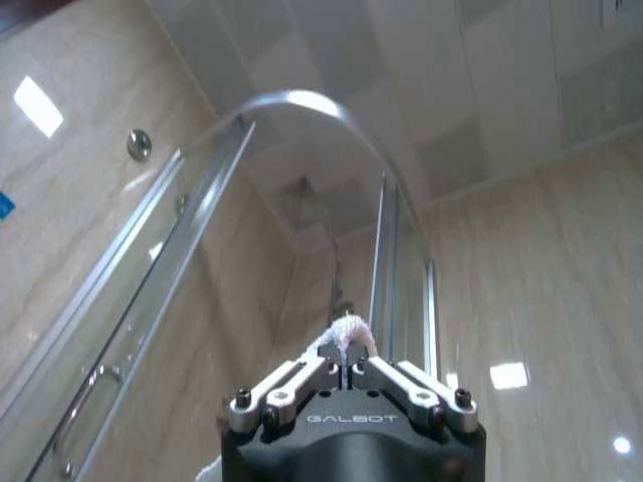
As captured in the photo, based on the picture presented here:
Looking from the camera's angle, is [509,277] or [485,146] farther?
[485,146]

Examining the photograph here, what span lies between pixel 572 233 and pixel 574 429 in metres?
0.585

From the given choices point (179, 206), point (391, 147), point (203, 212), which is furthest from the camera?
point (391, 147)

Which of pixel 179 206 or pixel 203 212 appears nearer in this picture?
pixel 203 212

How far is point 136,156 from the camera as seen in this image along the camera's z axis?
1.290 m

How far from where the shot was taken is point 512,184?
1.540 meters

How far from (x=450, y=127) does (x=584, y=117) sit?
53.4 cm

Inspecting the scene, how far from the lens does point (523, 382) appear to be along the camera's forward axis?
106.1 cm

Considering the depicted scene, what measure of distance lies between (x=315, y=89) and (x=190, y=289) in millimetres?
871

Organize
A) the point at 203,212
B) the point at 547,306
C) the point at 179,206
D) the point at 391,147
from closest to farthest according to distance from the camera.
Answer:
the point at 203,212 → the point at 547,306 → the point at 179,206 → the point at 391,147

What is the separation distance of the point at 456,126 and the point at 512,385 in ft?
2.855

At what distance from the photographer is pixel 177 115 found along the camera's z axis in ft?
4.960

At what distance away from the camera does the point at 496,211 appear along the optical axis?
4.930ft

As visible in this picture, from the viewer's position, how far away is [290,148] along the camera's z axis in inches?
68.20

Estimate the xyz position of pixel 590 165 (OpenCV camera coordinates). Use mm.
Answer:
(1117, -262, 1386)

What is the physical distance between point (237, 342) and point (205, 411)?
0.282m

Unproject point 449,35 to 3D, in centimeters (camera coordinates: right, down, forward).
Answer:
(50.0, -64.2, 132.4)

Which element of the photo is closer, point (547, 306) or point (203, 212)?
point (203, 212)

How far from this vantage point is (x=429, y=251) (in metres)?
1.483

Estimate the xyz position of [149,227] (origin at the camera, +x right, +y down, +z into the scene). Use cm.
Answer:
(-67.4, -5.8, 125.1)

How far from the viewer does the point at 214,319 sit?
1.453 meters

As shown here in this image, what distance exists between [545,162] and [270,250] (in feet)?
4.642

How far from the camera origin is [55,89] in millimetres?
1099
